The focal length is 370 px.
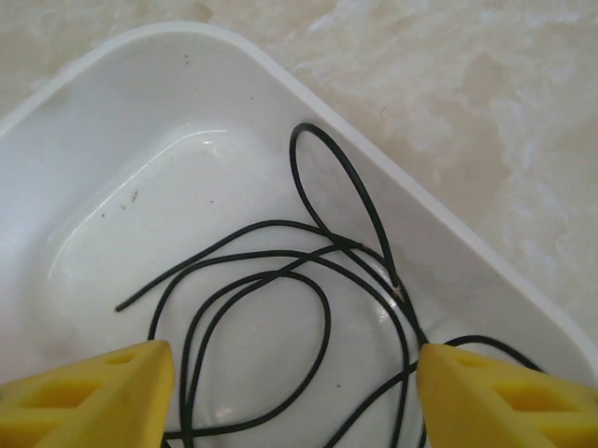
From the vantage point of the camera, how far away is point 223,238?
0.190 metres

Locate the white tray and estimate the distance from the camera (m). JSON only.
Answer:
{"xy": [112, 113], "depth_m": 0.166}

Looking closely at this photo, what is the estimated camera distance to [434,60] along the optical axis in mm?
220

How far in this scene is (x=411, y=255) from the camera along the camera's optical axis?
0.539 ft

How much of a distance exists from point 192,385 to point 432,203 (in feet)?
0.447

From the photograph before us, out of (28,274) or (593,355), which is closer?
(593,355)

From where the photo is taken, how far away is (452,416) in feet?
0.250

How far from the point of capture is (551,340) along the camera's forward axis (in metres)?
0.128

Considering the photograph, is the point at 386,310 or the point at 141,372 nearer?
the point at 141,372

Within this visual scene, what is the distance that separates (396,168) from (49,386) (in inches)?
4.67

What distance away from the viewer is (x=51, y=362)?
0.528 ft

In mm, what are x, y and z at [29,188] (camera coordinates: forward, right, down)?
(161, -116, -17)

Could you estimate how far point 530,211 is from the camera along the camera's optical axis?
200mm

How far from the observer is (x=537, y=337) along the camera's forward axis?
5.22 inches

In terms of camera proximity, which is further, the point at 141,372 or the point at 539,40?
the point at 539,40

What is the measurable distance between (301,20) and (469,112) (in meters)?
0.116

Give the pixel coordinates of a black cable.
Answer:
[277, 273]

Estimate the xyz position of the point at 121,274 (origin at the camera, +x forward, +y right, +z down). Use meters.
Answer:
(0.187, -0.088, 0.024)
